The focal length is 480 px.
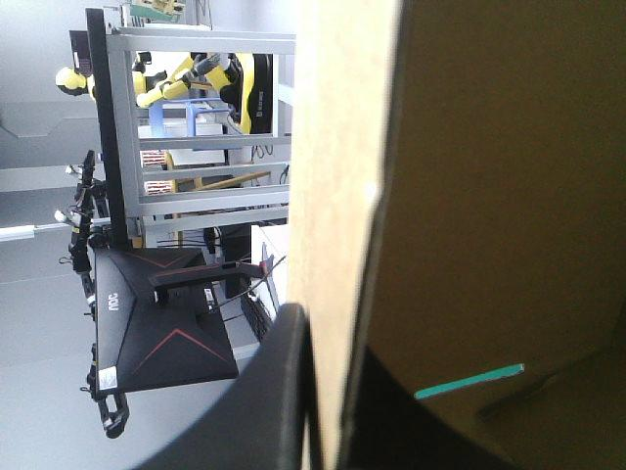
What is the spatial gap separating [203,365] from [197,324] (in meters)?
0.084

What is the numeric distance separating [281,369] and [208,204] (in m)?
0.946

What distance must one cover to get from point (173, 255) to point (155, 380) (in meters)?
0.285

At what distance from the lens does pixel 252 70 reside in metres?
2.268

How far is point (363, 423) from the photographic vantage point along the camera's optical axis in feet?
0.225

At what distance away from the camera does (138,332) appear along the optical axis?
2.771 ft

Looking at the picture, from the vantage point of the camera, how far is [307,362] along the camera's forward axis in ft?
0.317

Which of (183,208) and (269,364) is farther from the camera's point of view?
(183,208)

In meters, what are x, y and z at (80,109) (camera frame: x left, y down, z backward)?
(1.639, -0.731, -3.503)

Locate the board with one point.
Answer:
(343, 195)

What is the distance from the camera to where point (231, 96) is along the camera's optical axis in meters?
2.423

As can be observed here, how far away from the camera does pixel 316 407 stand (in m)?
0.093

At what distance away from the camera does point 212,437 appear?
0.215 feet

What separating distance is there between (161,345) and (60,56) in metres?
3.167

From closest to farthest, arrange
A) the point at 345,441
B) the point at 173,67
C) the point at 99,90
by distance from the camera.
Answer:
the point at 345,441 → the point at 99,90 → the point at 173,67

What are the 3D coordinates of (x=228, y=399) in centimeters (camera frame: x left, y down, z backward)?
(1.3, 3.0, -7.6)

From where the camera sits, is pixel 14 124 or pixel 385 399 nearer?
pixel 385 399

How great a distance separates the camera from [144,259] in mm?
990
